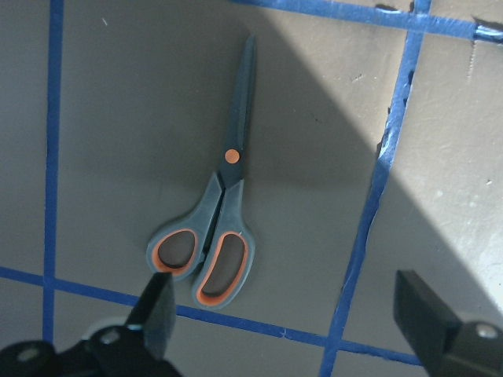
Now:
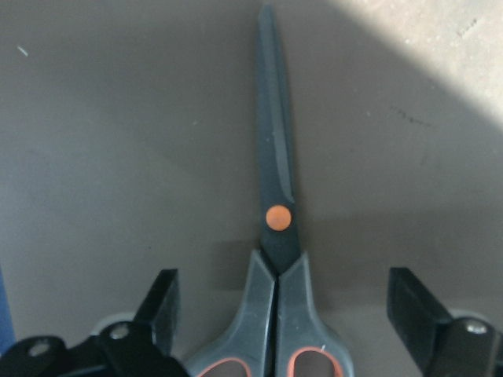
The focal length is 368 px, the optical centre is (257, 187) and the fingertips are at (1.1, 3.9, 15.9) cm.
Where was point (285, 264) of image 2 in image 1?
[230, 183]
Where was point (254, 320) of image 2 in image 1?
[206, 210]
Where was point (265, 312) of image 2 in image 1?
[213, 207]
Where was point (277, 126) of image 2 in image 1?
[243, 104]
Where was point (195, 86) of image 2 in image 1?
[202, 69]
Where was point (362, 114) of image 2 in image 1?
[291, 110]
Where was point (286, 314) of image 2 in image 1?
[224, 211]
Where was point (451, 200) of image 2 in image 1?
[327, 169]
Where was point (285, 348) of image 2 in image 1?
[220, 230]
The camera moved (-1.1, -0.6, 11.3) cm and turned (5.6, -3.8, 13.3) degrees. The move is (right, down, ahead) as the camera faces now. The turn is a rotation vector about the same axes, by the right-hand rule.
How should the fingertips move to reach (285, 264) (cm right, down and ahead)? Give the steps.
Same point in image 1: (230, 183)
Lens distortion: small
Without the rotation = (230, 183) rotated by (-5.6, 3.8, -13.3) degrees = (258, 222)
Disparity in y = 222 - 264 = -42 px
Pixels from centre = 222 - 187 = 35 px
Depth = (focal length * move down - pixels from centre * move ahead) / disparity = (368 * (-0.6) - 35 * 11.3) / (-42) = (-220.8 - 395.5) / (-42) = -616.3 / (-42) = 14.7 cm
Right of the camera = (x - centre x) * depth / focal length = (285 - 257) * 14.7 / 368 = 1.1 cm
Down from the camera = (y - centre y) * depth / focal length = (264 - 187) * 14.7 / 368 = 3.1 cm
Offset = (right, down, depth) - fingertips = (1.1, 3.1, 14.7) - (1.1, 3.9, 15.9) = (0.0, -0.8, -1.2) cm
Between the fingers? maybe
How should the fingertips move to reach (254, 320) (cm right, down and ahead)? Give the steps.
Same point in image 1: (206, 210)
Lens distortion: small
Without the rotation = (206, 210) rotated by (-5.6, 3.8, -13.3) degrees = (241, 254)
Disparity in y = 254 - 320 = -66 px
Pixels from centre = 254 - 187 = 67 px
Depth = (focal length * move down - pixels from centre * move ahead) / disparity = (368 * (-0.6) - 67 * 11.3) / (-66) = (-220.8 - 757.1) / (-66) = -977.9 / (-66) = 14.8 cm
Right of the camera = (x - centre x) * depth / focal length = (254 - 257) * 14.8 / 368 = -0.1 cm
Down from the camera = (y - centre y) * depth / focal length = (320 - 187) * 14.8 / 368 = 5.3 cm
Offset = (right, down, depth) - fingertips = (-0.1, 5.3, 14.8) - (1.1, 3.9, 15.9) = (-1.2, 1.4, -1.1) cm
Between the fingers? maybe
